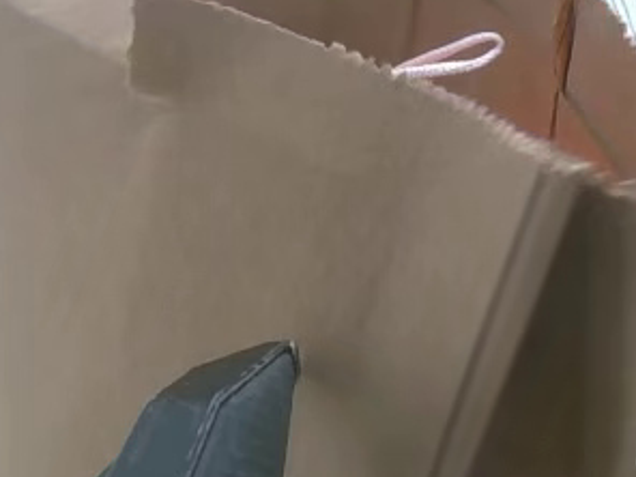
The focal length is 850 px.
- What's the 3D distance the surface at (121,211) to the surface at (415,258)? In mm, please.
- Looks like 58 mm.
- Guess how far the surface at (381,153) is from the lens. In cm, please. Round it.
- The camera is 10 cm from the surface at (381,153).
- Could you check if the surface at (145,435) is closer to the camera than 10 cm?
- yes
